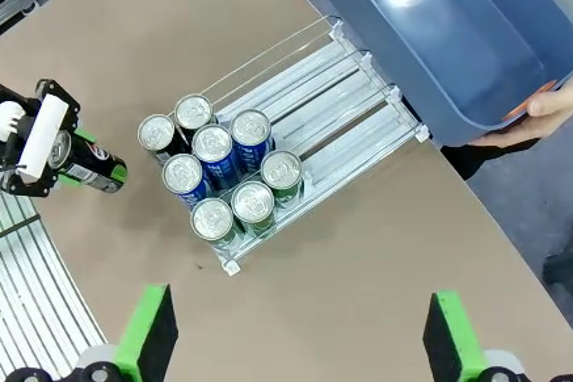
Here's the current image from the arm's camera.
Which side of the image would the dark can near (x=76, y=156) move toward on its way to the gripped green can near (x=281, y=166), the left or the right? Answer: Right
in this photo, which way does the blue tub near (x=464, y=28) have to slide to end up at the gripped green can near (x=281, y=166): right or left? Answer: Left
Looking at this image, is the gripped green can near (x=281, y=166) narrow enough for a gripper whose fingers open to 8.5 cm? True or false? Answer: True
For the blue tub near (x=464, y=28) to reach the gripped green can near (x=281, y=166), which vertical direction in the image does it need to move? Answer: Down
Vertical direction only, in the image: which way is the dark can near (x=76, y=156) from the blue tub near (x=464, y=28), up or down? Answer: Down
